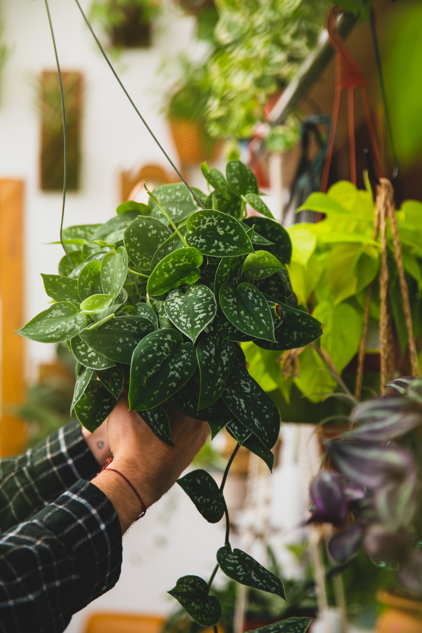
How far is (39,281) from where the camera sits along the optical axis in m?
2.35

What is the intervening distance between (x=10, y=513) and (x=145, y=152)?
208 centimetres

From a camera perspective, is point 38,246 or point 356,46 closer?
point 356,46

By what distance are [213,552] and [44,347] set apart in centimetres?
131

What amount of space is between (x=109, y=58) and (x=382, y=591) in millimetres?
2662

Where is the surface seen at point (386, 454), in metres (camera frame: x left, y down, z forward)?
(-0.10, 0.08, 0.27)

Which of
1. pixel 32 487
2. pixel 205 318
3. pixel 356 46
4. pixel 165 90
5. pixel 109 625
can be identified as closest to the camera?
pixel 205 318

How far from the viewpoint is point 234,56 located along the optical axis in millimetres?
1481

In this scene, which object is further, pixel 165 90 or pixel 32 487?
pixel 165 90

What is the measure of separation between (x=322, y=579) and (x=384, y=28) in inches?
49.8

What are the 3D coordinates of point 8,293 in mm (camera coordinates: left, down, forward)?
(1007, -116, 2287)

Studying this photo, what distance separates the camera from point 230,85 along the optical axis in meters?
1.54

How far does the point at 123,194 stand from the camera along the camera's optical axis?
235 centimetres

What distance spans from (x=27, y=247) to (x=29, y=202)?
0.77 ft

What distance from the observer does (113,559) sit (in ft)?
1.65

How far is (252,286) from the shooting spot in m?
0.49

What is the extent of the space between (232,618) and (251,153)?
4.96 ft

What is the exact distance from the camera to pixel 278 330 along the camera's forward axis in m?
0.50

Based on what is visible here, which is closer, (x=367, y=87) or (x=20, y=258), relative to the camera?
(x=367, y=87)

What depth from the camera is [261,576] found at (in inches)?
17.5

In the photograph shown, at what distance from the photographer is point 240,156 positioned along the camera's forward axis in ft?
6.09

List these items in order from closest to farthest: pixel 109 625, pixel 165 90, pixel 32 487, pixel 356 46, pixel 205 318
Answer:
pixel 205 318 < pixel 32 487 < pixel 356 46 < pixel 109 625 < pixel 165 90

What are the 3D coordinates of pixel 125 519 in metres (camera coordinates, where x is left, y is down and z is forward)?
(0.10, 0.23, 0.51)
